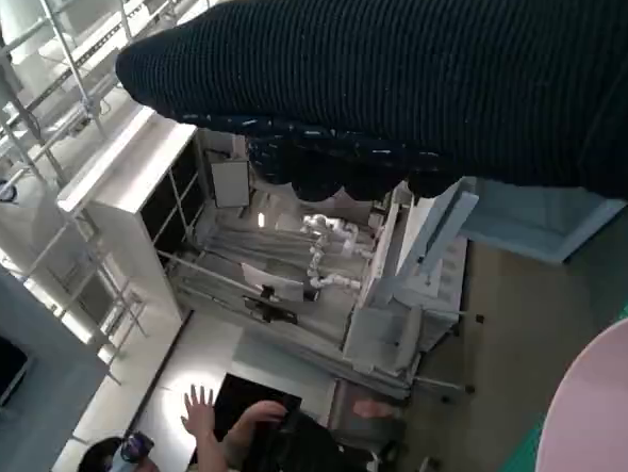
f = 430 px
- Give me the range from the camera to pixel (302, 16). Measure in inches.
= 3.2
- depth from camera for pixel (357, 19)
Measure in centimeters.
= 7.7
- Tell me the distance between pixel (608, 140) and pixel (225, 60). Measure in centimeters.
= 6.9
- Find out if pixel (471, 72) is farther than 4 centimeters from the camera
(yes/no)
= yes
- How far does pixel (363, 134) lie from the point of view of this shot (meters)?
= 0.081
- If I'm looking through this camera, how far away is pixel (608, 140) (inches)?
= 2.4
